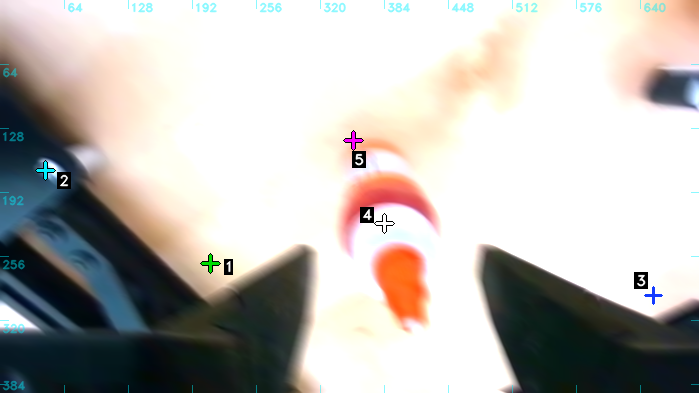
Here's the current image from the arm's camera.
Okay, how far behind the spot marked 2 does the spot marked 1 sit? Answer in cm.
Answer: 5.2 centimetres.
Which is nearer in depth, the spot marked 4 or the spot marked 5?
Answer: The spot marked 4.
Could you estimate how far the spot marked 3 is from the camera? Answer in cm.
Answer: 23.8 centimetres.
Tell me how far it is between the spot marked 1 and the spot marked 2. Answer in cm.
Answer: 9.6 centimetres.
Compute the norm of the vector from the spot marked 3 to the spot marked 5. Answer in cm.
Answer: 23.1 centimetres.
